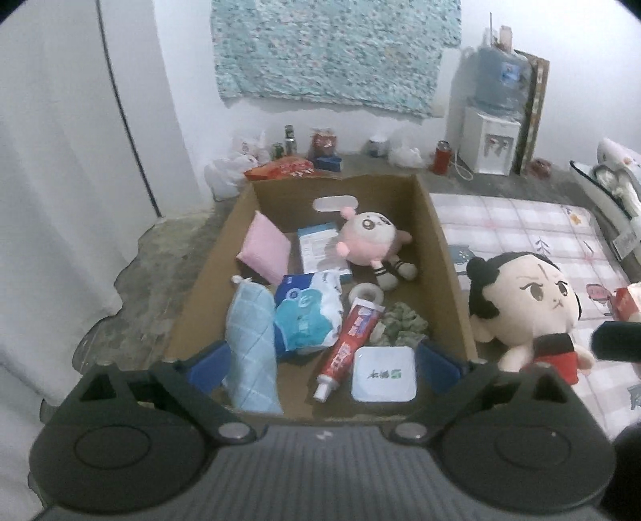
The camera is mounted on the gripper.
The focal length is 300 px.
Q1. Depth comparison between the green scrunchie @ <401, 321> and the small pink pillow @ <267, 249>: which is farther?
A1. My answer is the small pink pillow.

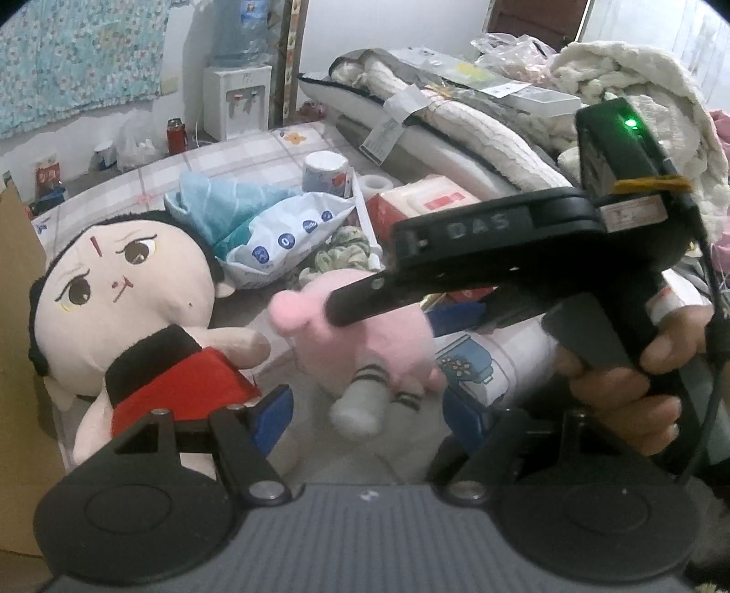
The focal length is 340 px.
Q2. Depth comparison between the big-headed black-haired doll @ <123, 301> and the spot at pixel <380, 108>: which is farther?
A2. My answer is the spot at pixel <380, 108>.

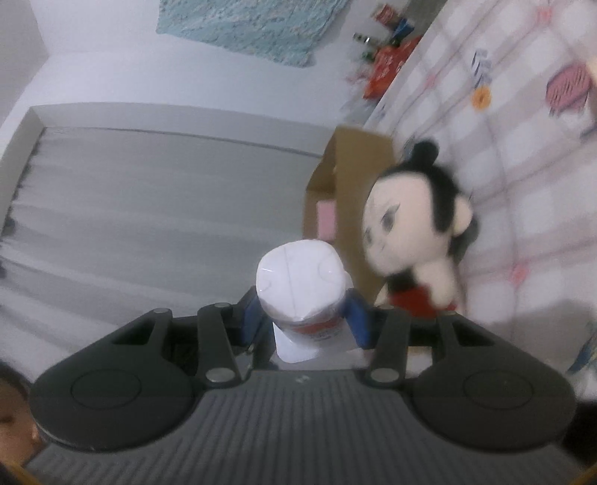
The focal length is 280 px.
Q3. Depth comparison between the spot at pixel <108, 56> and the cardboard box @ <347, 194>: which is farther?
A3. My answer is the spot at pixel <108, 56>.

